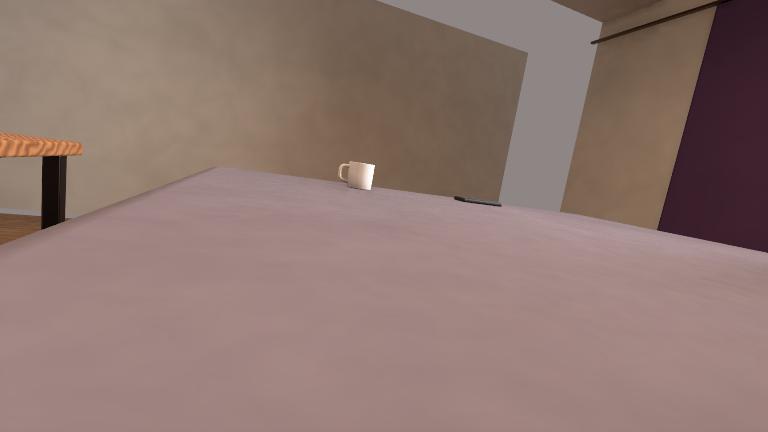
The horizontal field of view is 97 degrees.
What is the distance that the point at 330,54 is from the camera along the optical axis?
12.265 ft

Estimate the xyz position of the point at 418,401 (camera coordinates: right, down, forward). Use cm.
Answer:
(1.3, 6.8, 12.4)

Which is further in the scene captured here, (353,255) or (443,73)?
(443,73)

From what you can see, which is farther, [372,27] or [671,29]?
[372,27]

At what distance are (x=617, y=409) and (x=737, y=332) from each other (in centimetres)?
21.5

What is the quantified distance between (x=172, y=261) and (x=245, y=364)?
0.431 ft

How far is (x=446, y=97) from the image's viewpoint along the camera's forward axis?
429.8cm

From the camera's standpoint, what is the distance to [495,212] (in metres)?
1.100

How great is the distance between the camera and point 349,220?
0.498 meters

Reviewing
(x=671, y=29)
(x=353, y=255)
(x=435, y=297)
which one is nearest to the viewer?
(x=435, y=297)

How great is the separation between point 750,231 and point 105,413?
128.04 inches

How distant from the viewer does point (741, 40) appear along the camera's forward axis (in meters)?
2.350

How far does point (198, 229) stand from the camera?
31.6cm

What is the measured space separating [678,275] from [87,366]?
2.031 feet

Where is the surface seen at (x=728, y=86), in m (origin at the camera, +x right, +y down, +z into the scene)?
(2.425, -0.912, 2.392)

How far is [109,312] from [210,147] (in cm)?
382.1

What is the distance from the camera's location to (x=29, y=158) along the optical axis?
3038mm

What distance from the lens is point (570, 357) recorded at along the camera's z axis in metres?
0.177

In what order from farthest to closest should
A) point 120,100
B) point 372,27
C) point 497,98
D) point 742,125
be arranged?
point 497,98 > point 372,27 > point 120,100 > point 742,125

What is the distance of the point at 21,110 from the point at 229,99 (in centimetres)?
168.3

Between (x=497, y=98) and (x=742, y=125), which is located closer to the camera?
(x=742, y=125)

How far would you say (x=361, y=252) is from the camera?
0.325 m

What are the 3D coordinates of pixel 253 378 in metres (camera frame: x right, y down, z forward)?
(-0.047, 0.059, 0.122)
